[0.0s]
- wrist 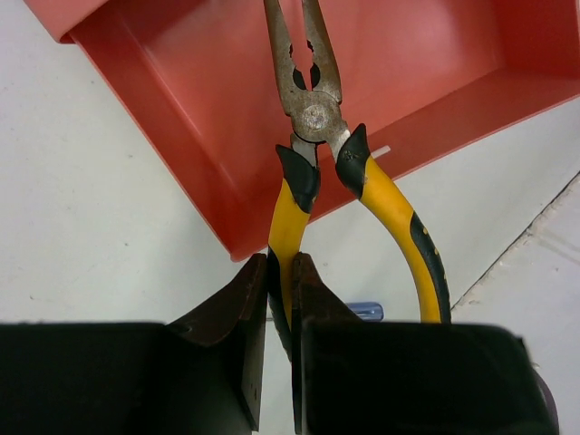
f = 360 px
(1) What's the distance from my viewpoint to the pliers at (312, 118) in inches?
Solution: I'd estimate 5.1 inches.
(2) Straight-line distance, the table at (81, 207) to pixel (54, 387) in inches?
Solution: Approximately 13.0 inches.
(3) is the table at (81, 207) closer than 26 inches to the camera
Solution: yes
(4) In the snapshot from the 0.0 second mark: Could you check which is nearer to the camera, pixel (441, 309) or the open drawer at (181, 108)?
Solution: Pixel (441, 309) is closer.
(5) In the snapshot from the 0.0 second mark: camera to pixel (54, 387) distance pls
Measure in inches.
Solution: I'd estimate 1.2 inches.
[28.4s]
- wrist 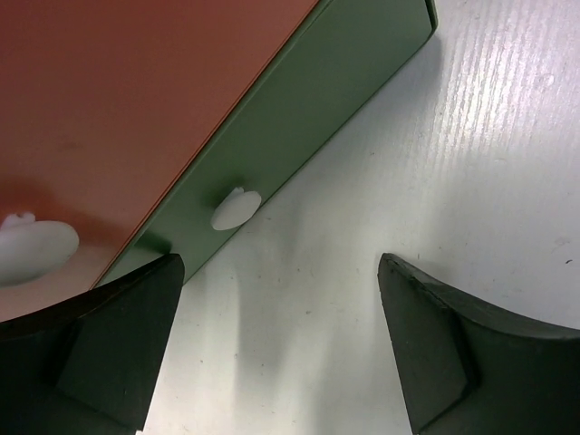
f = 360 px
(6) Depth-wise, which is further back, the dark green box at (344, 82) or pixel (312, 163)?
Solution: The farther one is pixel (312, 163).
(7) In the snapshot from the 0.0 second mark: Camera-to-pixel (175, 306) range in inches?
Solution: It's about 14.3 inches away.
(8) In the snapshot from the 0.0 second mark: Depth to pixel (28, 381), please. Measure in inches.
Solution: Roughly 1.2 inches from the viewpoint.
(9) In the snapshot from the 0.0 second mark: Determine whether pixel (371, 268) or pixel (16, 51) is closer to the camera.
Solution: Pixel (16, 51) is in front.
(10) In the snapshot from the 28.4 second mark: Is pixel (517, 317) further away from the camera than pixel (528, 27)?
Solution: no
